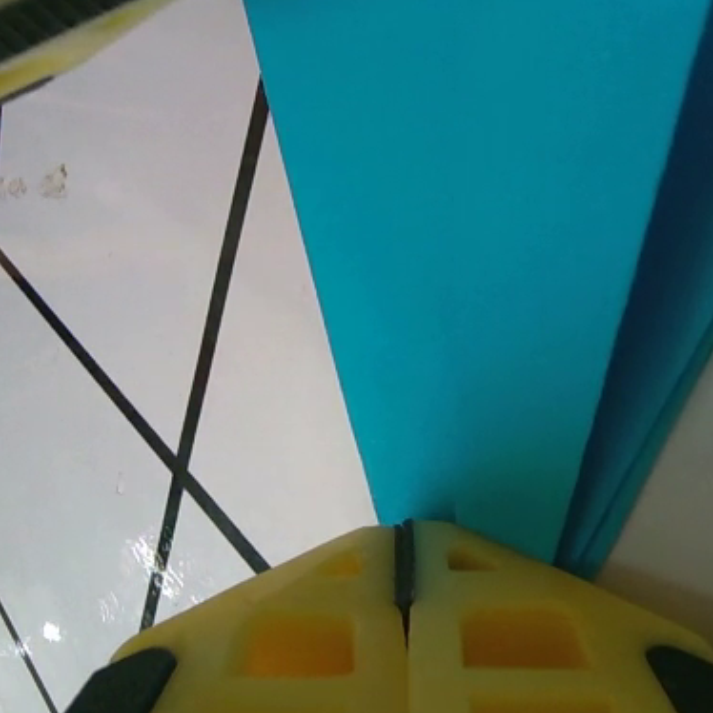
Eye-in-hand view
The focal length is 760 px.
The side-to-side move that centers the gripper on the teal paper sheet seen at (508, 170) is 1.0 centimetres to the right.
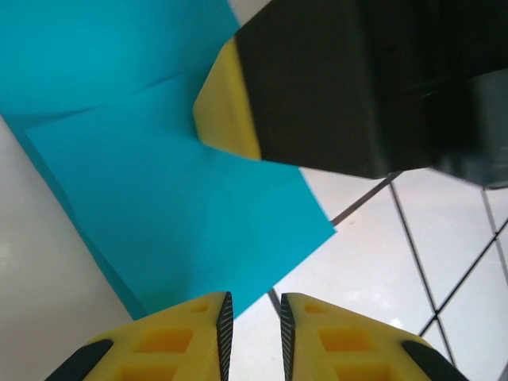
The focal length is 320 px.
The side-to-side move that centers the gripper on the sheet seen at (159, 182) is 3.6 centimetres to the left.
